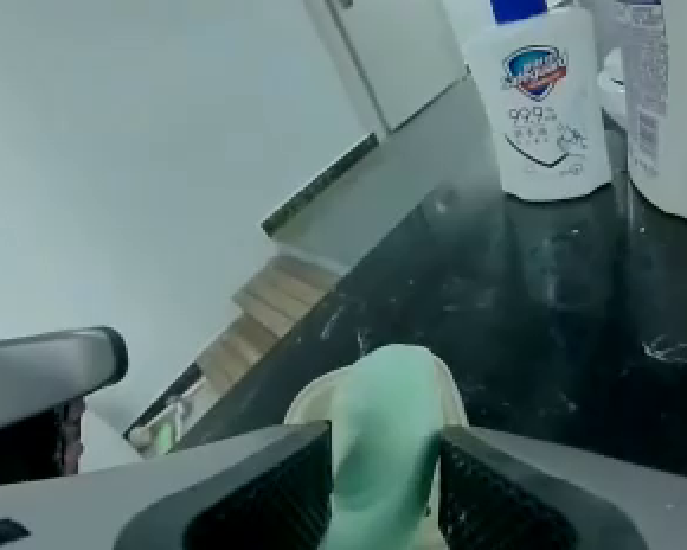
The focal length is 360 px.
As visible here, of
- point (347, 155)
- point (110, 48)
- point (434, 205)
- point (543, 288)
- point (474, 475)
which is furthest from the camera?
point (347, 155)

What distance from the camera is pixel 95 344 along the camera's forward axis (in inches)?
4.83

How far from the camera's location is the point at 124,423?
1638mm

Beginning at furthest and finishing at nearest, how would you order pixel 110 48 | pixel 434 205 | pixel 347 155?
pixel 347 155 > pixel 110 48 > pixel 434 205

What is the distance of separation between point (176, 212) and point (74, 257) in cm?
48.8

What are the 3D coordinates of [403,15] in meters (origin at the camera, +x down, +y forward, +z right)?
(-1.654, 1.935, 0.358)

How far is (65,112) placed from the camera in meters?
1.20

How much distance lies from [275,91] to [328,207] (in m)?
0.65

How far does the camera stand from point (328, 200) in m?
1.86

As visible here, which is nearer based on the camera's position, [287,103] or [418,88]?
[287,103]

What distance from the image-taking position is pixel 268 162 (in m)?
1.76

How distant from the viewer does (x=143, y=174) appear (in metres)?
1.45

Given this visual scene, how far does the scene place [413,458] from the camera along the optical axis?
10.0cm

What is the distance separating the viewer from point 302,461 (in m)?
0.09

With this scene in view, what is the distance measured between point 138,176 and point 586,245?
168.8 centimetres

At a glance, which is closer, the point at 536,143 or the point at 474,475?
the point at 474,475

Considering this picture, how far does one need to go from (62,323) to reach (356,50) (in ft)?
6.68

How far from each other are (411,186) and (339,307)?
142.3 centimetres

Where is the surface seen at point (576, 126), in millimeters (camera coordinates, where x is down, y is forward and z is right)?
(-82, 166, 129)

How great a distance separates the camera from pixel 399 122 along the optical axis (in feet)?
7.01

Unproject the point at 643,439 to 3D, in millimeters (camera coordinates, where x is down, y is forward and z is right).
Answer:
(61, 97, 104)

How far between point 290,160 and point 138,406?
147.9 cm

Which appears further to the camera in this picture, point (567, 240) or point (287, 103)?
point (287, 103)
